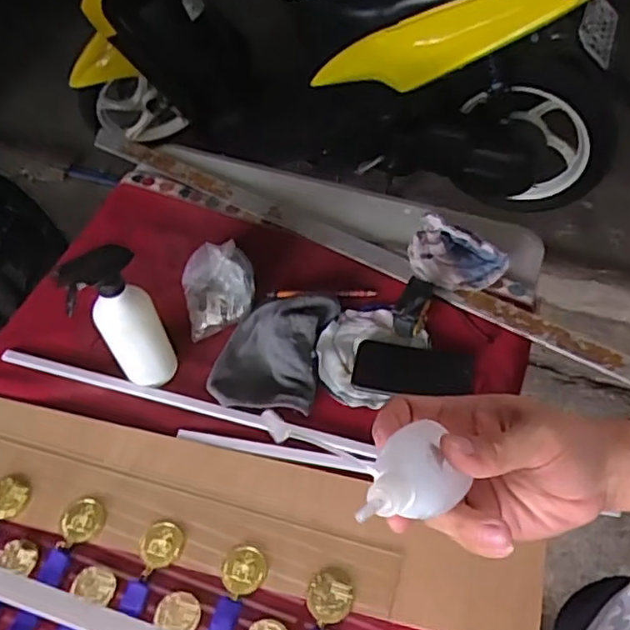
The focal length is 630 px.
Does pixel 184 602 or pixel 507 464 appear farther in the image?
pixel 184 602

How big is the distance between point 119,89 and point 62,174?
376 mm

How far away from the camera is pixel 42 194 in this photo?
2214 mm

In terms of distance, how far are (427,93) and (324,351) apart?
1.00 meters

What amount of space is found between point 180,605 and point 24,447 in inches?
11.55

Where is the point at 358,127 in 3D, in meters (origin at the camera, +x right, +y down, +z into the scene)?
(0.117, -0.496, 1.678)

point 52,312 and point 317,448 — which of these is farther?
point 52,312

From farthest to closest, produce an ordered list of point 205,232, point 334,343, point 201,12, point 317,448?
point 201,12
point 205,232
point 334,343
point 317,448

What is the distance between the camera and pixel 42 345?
0.88 m

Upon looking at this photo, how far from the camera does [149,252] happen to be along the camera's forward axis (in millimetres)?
1017

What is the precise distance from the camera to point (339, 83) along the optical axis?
162.9cm

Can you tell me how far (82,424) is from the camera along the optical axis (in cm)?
81.5

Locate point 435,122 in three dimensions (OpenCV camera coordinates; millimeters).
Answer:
(318, -505, 1657)

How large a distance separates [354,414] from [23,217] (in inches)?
49.73

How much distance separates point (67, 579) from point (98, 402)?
22.0 cm

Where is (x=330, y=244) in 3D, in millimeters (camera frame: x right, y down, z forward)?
(24, -109, 975)

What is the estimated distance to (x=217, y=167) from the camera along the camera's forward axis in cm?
108.9

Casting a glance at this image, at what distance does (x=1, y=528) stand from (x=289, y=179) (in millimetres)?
656

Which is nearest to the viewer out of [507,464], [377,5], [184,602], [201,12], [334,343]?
[507,464]

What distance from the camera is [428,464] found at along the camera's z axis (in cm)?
29.5

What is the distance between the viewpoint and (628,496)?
0.35 meters

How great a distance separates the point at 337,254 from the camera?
0.97 metres

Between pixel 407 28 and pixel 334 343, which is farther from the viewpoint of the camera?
pixel 407 28
